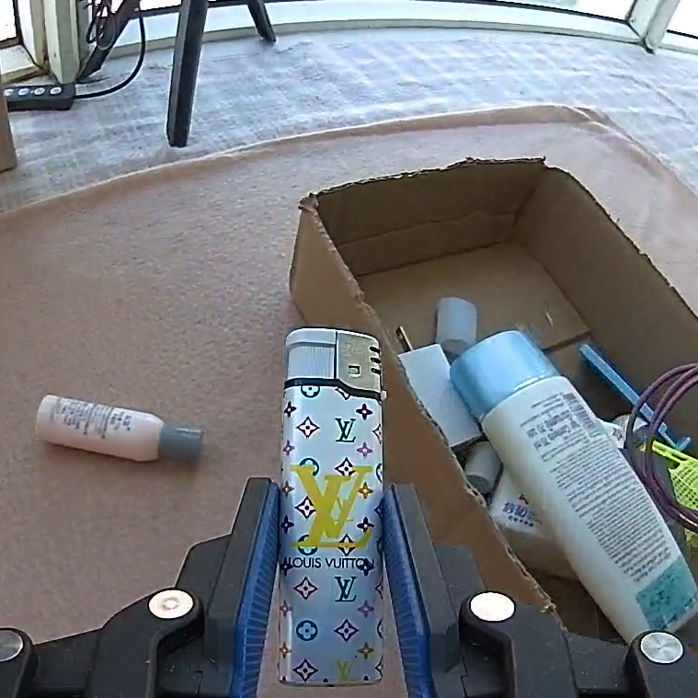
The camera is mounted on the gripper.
**Question:** Suppose the wrist-camera picture is spun 180 degrees. Of the patterned lighter or the grey cap at (x=181, y=444), which ends up closer to the image's top?
**Answer:** the patterned lighter

**Question:** From the camera's view, would pushing the patterned lighter on its right side make it slide toward the grey cap at (x=181, y=444)?
**Answer:** yes

**Question:** Asked which side of the patterned lighter the grey cap at (x=181, y=444) is on, which answer would be a lie, right or left?
**Answer:** right

**Question:** Would the camera flash's light be stronger by the time it reached the grey cap at (x=181, y=444) than at the patterned lighter?
**Answer:** no

**Question:** If the robot collected items in top-down order as shown in the photo, which of the grey cap at (x=181, y=444) or the patterned lighter would be collected later?
**Answer:** the patterned lighter

